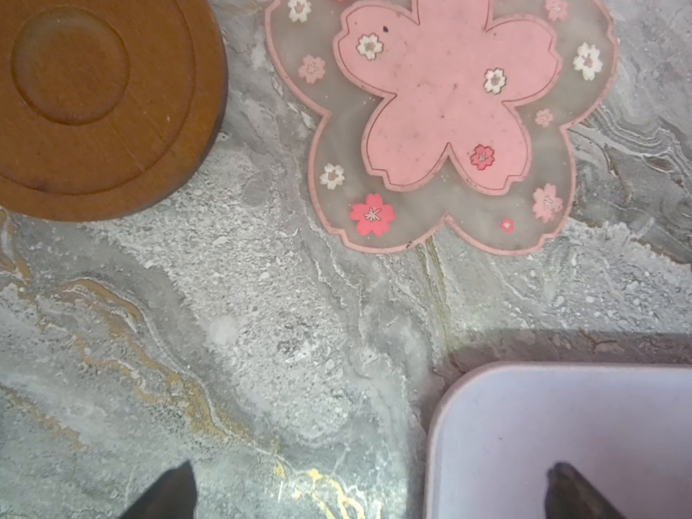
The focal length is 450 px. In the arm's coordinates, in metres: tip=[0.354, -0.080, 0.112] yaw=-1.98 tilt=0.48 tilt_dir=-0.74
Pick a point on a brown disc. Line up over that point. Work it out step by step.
Brown disc: at (62, 50)
Where the gripper would land: (332, 354)
Error right in the image ≈ -0.100 m
Error up in the image ≈ 0.113 m
Image right, in the arm's axes = (cos(yaw), sin(yaw)) = (cos(-1.98), sin(-1.98)) = (-0.398, -0.917)
Image up, in the arm's axes = (-sin(yaw), cos(yaw)) = (0.917, -0.398)
Move = error right × image right + error up × image up = -0.100 × (-0.398, -0.917) + 0.113 × (0.917, -0.398) = (0.143, 0.047) m
New position = tip + move = (0.354, -0.080) + (0.143, 0.047) = (0.497, -0.033) m
Length of the move = √(0.143² + 0.047²) = 0.151 m
Lined up to begin with (within 0.02 m)? 0.151 ≥ 0.02, so no
